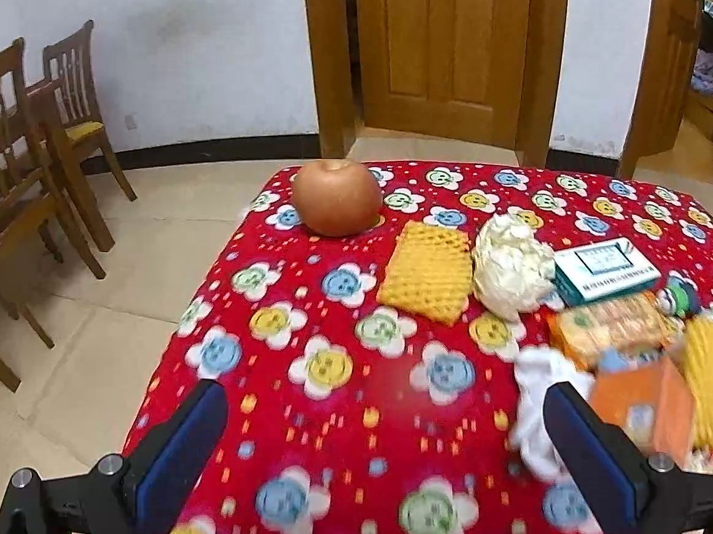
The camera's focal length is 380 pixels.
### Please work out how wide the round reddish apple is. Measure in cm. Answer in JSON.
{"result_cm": 7.6}

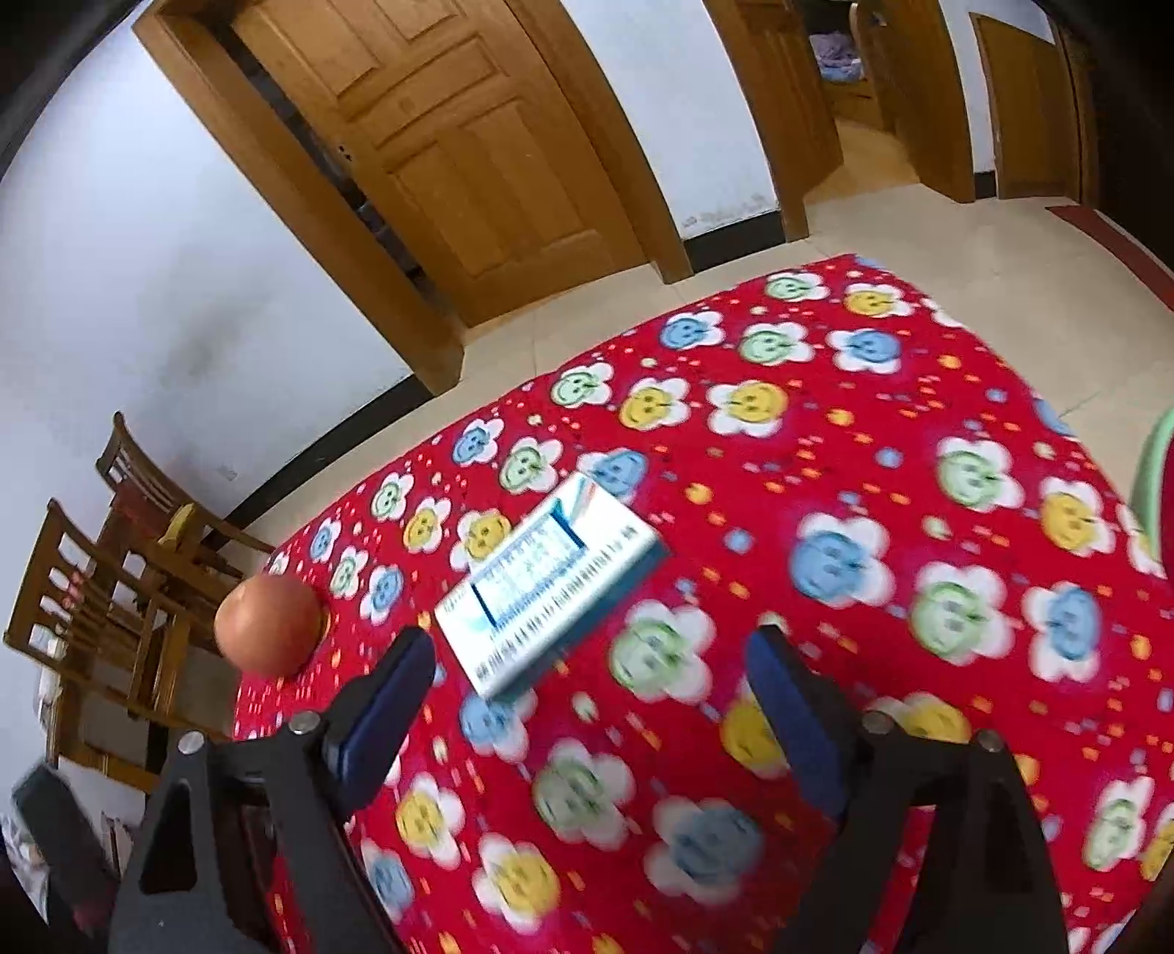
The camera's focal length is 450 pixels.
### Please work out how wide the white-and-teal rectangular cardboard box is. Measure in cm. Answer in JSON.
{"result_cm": 5.1}

